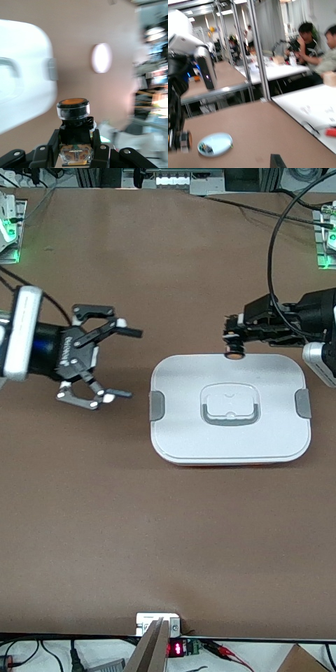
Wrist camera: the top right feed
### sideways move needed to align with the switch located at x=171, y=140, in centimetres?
10.5 centimetres to the left.

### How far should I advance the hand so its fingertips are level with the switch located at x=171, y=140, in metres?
About 0.205 metres.

